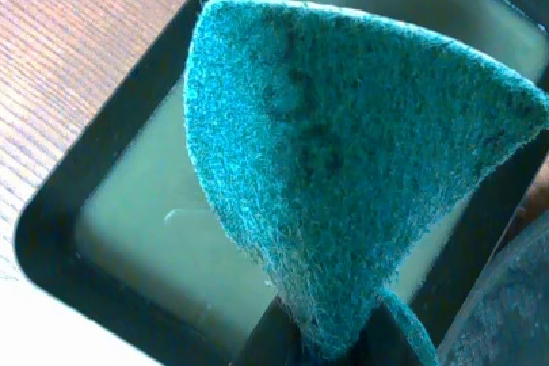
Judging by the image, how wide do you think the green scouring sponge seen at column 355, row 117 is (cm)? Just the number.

5.2

